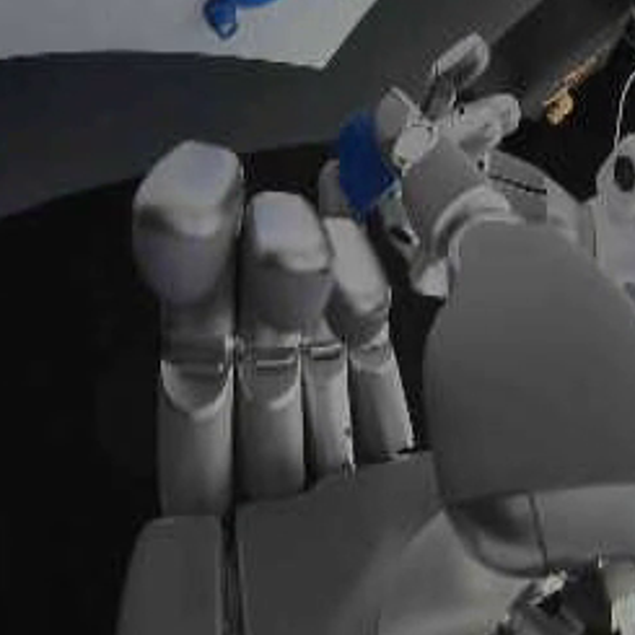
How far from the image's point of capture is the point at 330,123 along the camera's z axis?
47.8 centimetres

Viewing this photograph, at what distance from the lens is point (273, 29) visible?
246mm

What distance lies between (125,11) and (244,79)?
0.140m

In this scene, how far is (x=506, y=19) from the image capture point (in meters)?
0.441

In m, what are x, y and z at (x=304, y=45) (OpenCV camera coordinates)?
(-0.021, -0.197, 0.285)

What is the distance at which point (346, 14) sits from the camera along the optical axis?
10.68 inches

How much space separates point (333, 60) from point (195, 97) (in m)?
0.156

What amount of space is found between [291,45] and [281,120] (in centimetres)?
11.9

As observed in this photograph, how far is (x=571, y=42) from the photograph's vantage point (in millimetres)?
836

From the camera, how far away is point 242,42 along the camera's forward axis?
0.794ft

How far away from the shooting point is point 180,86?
25.2 centimetres

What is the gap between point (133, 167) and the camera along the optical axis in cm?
30.3

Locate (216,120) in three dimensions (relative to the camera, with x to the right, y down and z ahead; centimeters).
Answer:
(-10.6, -15.0, 32.2)

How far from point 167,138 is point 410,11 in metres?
0.278

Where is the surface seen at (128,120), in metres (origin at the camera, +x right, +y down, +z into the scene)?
(-0.157, -0.116, 0.247)

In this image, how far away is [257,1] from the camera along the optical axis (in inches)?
7.40

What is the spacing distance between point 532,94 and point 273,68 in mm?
1263

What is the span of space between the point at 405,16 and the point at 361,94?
13.3cm
